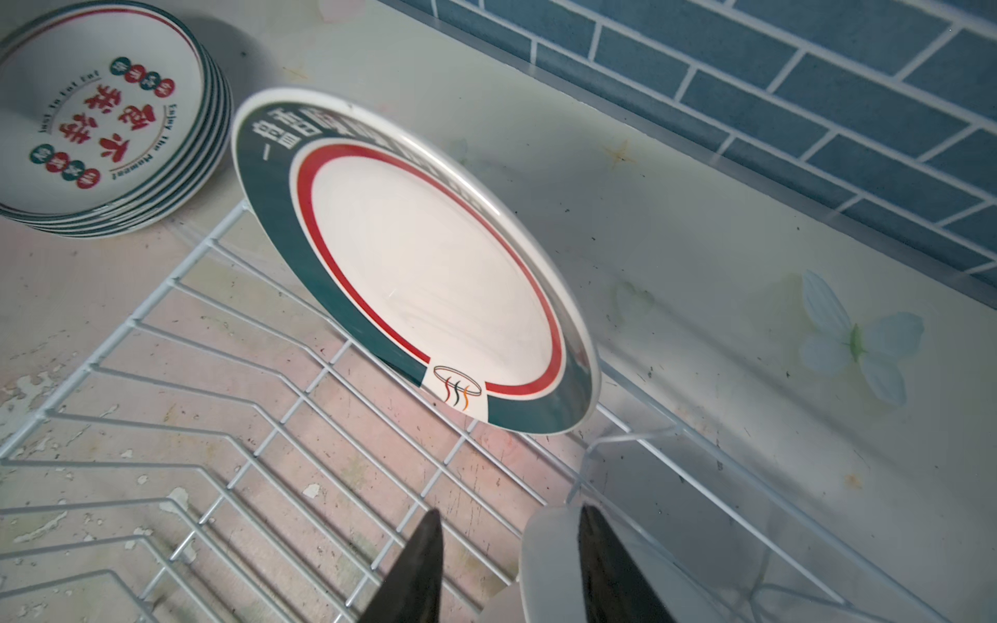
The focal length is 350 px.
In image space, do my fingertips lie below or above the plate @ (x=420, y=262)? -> The fingertips appear below the plate @ (x=420, y=262) in the picture.
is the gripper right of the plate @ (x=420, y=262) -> yes
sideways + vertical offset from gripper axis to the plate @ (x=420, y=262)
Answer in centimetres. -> The alignment correction needed for the plate @ (x=420, y=262) in the gripper's frame is 4.0cm to the left and 3.6cm up.
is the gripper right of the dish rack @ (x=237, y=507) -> yes
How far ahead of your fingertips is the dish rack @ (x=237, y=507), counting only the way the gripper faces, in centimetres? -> Something like 11.6cm.
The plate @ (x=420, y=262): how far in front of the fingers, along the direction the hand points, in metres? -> 0.104m from the fingertips.
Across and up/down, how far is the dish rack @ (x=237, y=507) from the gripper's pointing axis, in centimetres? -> The gripper should go 19.8cm to the left and 14.1cm down.
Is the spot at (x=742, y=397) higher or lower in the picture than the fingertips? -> In the picture, the spot at (x=742, y=397) appears higher than the fingertips.
